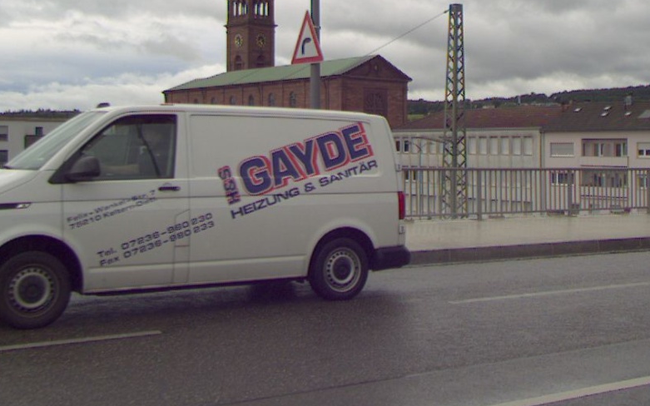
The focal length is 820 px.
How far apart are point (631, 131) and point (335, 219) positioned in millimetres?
71054

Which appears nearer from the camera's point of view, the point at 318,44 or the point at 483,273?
the point at 483,273

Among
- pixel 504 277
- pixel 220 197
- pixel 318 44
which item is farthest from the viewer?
pixel 318 44

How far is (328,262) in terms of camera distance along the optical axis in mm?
8387

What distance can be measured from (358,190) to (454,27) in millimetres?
27616

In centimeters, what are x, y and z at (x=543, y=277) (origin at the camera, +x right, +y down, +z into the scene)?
(249, 80, 933)

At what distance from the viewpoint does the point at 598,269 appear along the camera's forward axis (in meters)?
10.0

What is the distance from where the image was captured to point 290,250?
8153mm

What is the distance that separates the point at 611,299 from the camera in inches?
304

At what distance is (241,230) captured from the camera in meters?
7.81

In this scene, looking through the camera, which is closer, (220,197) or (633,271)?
(220,197)

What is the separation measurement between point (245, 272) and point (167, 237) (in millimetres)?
885

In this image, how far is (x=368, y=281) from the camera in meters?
8.85

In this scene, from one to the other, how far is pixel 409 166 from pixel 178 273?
108 inches

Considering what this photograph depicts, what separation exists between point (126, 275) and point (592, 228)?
8964 millimetres

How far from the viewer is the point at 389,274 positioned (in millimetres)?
8653

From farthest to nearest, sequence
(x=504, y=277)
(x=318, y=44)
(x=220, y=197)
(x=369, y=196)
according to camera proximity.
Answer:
(x=318, y=44) > (x=504, y=277) > (x=369, y=196) > (x=220, y=197)

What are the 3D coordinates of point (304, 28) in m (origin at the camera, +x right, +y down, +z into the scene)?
(-0.30, -2.36, 11.40)

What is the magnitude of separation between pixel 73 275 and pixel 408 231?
346 cm

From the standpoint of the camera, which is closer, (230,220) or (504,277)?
(230,220)

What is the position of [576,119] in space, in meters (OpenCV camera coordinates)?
(24.13, -7.71, 77.60)

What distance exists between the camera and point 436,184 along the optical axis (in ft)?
29.6

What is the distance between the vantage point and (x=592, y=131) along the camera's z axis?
7785 cm
